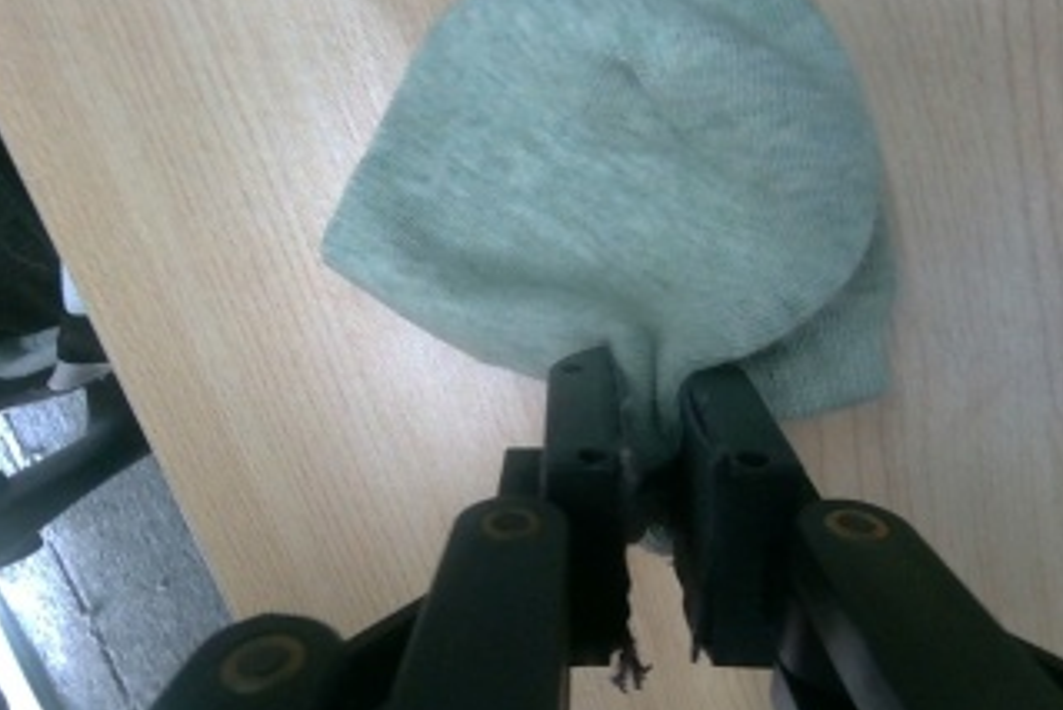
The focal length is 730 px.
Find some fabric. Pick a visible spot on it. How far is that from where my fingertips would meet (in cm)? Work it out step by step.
Where the fingertips would meet: at (625, 421), depth ≈ 11.2 cm
Fabric: at (614, 185), depth ≈ 9.3 cm
Ahead = object depth - fingertip depth = 9.3 - 11.2 = -1.9 cm
Right of the fingertips ≈ -0.3 cm
Down from the fingertips ≈ -3.1 cm
Straight-line distance = √(ahead² + right² + down²) = √((-1.9)² + (-0.3)² + (-3.1)²) = 3.6 cm
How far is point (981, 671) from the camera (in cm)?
5.2
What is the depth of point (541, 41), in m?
0.09
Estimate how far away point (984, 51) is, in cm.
11.5
